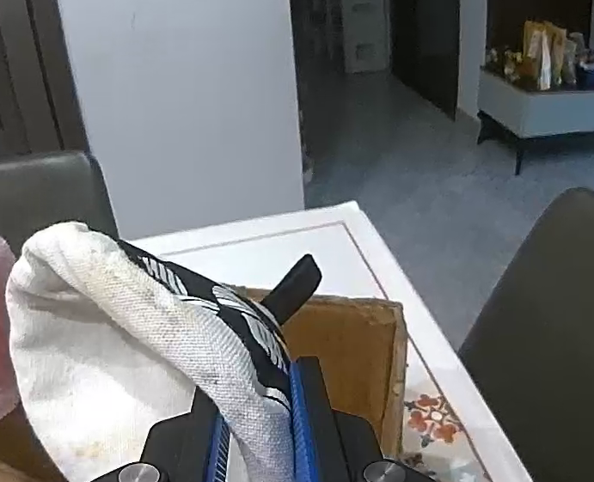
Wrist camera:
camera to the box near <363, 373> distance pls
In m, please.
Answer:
0.312 m
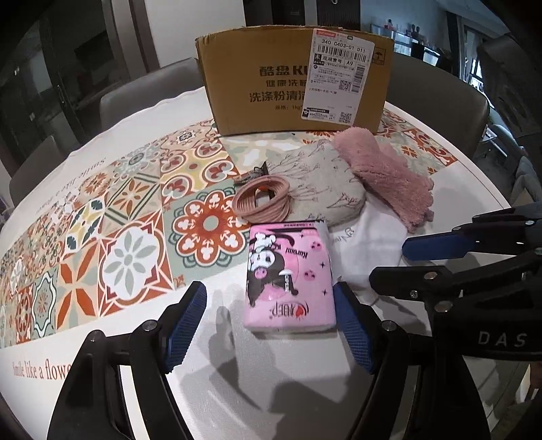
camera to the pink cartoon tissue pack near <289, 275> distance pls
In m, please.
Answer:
0.115 m
